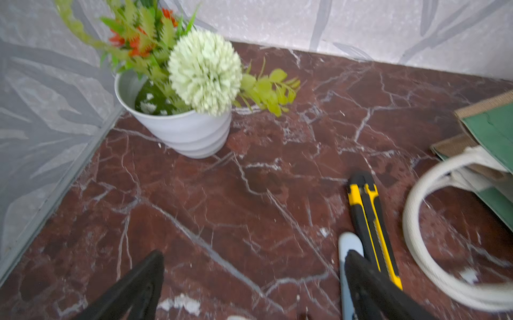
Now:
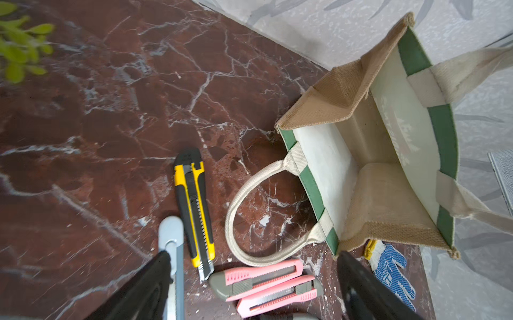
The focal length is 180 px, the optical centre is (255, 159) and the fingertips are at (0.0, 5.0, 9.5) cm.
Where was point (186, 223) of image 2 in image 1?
[366, 244]
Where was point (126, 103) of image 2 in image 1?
[307, 136]
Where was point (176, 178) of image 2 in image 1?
[352, 197]
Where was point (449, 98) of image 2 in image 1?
out of view
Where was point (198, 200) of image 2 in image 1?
[376, 222]
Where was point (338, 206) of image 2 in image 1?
out of view
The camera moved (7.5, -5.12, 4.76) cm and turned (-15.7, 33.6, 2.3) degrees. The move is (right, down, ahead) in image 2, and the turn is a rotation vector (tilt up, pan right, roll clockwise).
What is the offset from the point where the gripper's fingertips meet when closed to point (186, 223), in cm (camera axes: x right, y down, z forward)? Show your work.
Same point in image 1: (366, 244)
Lens distortion: small
Without the rotation = (366, 244) rotated by (15.7, -33.6, -2.3) degrees = (247, 179)
Disparity in x = 247 - 186 = 61 px
Pixels from centre = 247 - 255 = -8 px
Depth = (focal length * move right - pixels from centre * move ahead) / disparity = (180 * 7.5 - (-8) * 4.76) / 61 = (1350 - (-38.08)) / 61 = 1388.08 / 61 = 22.8 cm
Right of the camera: about -8.7 cm
Down from the camera: about 7.7 cm
Offset = (right, down, depth) - fingertips = (-8.7, 7.7, 22.8) - (0.0, 5.0, 9.5) = (-8.7, 2.7, 13.3) cm
Between the fingers? no
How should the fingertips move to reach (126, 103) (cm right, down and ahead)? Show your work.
Same point in image 1: (307, 136)
Lens distortion: small
Without the rotation = (307, 136) rotated by (15.7, -33.6, -2.3) degrees = (195, 81)
Disparity in x = 195 - 126 = 69 px
Pixels from centre = 195 - 255 = -60 px
Depth = (focal length * move right - pixels from centre * move ahead) / disparity = (180 * 7.5 - (-60) * 4.76) / 69 = (1350 - (-285.6)) / 69 = 1635.6 / 69 = 23.7 cm
Right of the camera: about -17.0 cm
Down from the camera: about -6.9 cm
Offset = (right, down, depth) - fingertips = (-17.0, -6.9, 23.7) - (0.0, 5.0, 9.5) = (-17.0, -11.9, 14.2) cm
Between the fingers? no
